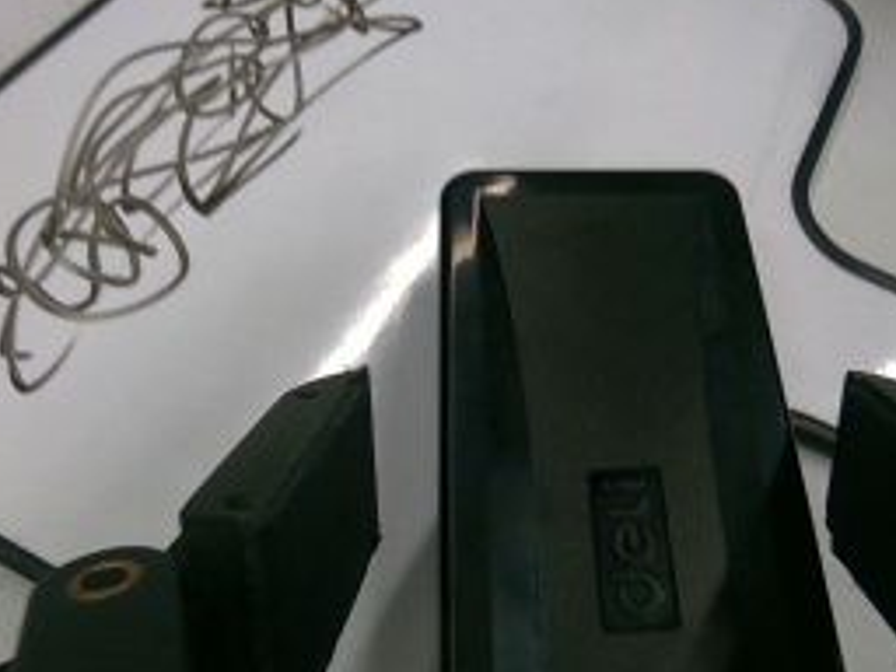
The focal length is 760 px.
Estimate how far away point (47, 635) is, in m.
0.057
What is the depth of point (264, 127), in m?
0.160
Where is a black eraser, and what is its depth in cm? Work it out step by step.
Position in the image: (617, 481)
Edge pixels: (442, 483), (799, 483)
Size in the image = 799 − 442 = 357 px
Actual size ≈ 4.6 cm
Distance = focal length × actual size / size in the image = 760 × 4.6 / 357 = 9.8 cm
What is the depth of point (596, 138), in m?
0.167
